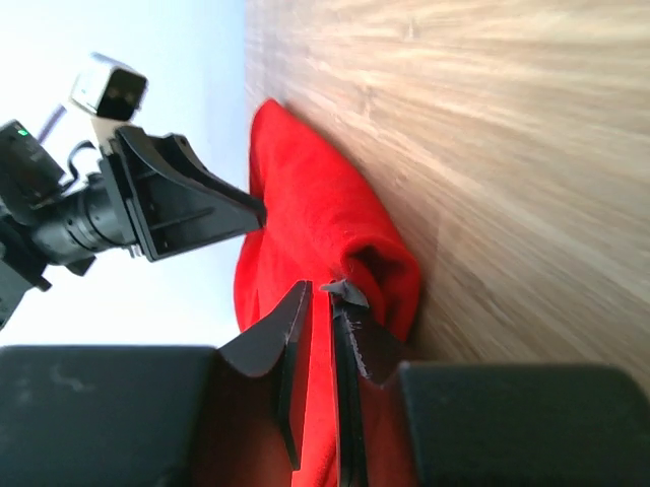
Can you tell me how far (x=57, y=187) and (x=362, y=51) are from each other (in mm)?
276

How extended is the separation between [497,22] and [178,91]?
2.059ft

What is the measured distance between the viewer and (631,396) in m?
0.033

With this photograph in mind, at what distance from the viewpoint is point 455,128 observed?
99 millimetres

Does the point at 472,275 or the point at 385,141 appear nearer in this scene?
the point at 472,275

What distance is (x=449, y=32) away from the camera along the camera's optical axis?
99mm

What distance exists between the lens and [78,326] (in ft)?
2.520

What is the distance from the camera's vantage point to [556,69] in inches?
2.73

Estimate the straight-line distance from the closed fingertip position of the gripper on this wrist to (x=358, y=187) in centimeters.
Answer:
4.2

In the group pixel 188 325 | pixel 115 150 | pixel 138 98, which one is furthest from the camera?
pixel 188 325

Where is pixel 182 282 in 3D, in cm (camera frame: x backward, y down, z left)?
(-78.1, 7.8, 28.4)

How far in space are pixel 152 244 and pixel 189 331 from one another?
61.2 cm

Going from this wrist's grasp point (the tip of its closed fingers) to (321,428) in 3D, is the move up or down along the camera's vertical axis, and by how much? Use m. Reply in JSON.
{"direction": "down", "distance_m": 0.057}

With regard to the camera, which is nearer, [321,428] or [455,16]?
[455,16]

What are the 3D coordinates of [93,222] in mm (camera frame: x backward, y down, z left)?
(-304, -16, 179)

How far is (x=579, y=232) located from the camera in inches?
2.63

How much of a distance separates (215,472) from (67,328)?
882 mm

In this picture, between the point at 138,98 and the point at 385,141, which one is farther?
the point at 138,98

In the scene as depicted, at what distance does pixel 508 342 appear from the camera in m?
0.084

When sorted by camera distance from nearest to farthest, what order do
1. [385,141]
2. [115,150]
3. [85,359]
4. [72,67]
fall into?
[85,359]
[385,141]
[115,150]
[72,67]

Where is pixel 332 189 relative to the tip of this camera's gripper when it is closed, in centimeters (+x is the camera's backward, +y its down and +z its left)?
(-1.1, -4.0, -0.5)

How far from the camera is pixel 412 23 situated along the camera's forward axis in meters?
0.116

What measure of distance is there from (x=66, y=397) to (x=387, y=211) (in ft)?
0.388

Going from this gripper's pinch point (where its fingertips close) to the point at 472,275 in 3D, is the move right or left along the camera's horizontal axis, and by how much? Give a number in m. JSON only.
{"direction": "right", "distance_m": 0.038}

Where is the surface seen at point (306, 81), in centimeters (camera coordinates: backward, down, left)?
(-23.8, -9.7, 1.2)

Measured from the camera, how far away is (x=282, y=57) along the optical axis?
30.2 cm
